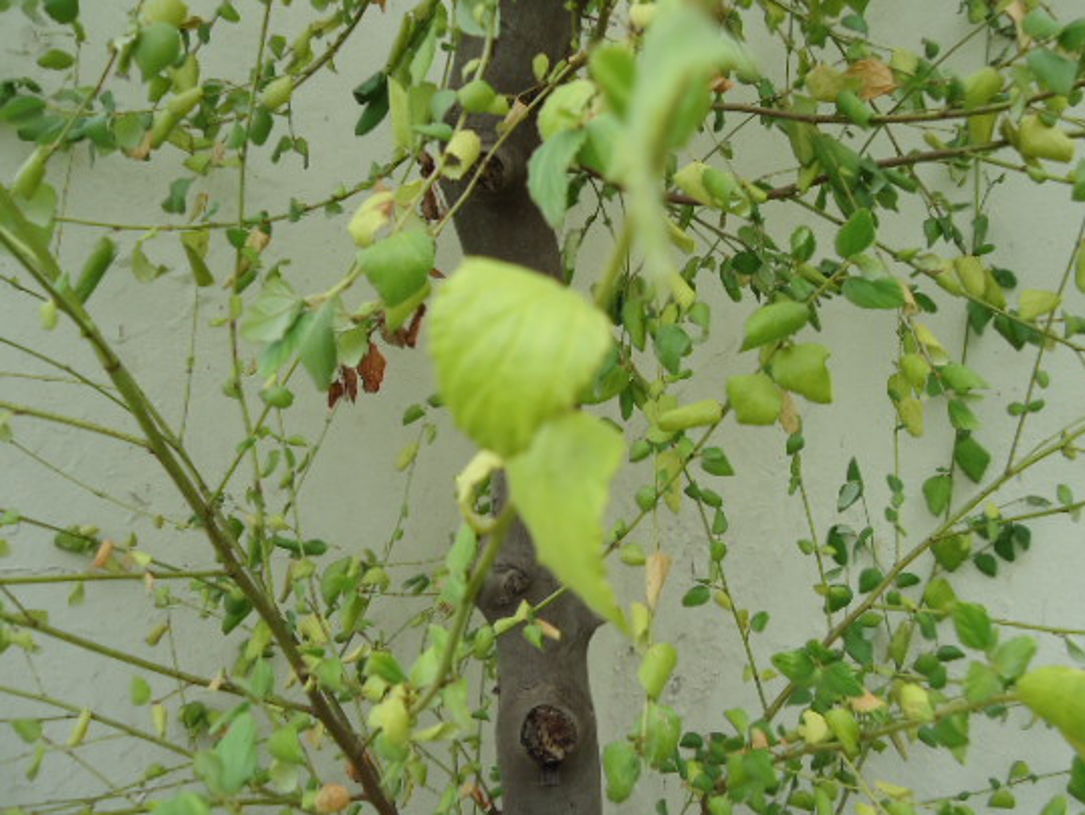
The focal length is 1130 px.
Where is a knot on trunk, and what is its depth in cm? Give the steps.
Position in the image: (549, 739)
Opposite edges: (547, 705), (551, 783)
Size in pixels = √((551 - 547)² + (783 - 705)²) = 78 px
True size ≈ 4.1 cm
Distance = focal length × true size / size in pixels = 1130 × 4.1 / 78 = 59.4 cm
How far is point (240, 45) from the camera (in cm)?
78.5
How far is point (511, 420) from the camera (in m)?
0.166
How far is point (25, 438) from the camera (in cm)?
69.4
